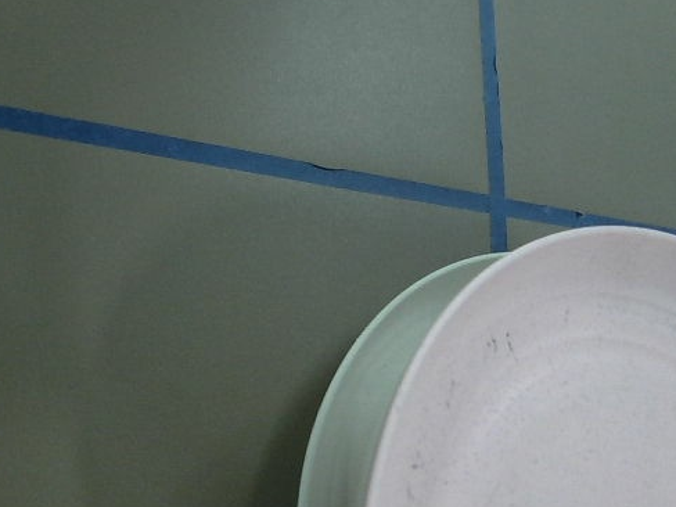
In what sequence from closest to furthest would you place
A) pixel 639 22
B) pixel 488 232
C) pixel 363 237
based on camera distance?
1. pixel 363 237
2. pixel 488 232
3. pixel 639 22

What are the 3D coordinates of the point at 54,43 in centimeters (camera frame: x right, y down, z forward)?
(-12.0, -8.9, 26.9)

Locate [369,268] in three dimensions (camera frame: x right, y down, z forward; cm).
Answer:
(1.4, 0.7, 29.6)

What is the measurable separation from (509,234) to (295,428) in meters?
0.147

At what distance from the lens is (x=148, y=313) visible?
0.254 m

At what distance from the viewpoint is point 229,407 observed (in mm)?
257

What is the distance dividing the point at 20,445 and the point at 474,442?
0.524ft

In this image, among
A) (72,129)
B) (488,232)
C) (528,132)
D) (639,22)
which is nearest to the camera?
(72,129)

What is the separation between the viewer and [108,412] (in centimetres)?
24.0

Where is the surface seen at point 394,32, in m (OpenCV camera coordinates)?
(0.029, -0.115, 0.337)

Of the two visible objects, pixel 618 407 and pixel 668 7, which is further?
pixel 668 7

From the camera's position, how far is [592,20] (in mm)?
392

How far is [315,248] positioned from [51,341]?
11.5 centimetres

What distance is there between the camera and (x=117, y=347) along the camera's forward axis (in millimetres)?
247

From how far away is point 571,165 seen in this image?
358 mm

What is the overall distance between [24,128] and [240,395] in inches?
5.46

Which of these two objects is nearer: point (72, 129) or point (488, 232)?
point (72, 129)

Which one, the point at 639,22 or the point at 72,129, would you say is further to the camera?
the point at 639,22

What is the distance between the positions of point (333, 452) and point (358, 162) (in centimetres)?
14.3

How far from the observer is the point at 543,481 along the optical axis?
0.220 meters

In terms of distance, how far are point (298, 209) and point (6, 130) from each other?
124mm

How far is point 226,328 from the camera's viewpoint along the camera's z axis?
0.265 meters

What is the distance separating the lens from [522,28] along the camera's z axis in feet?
1.210
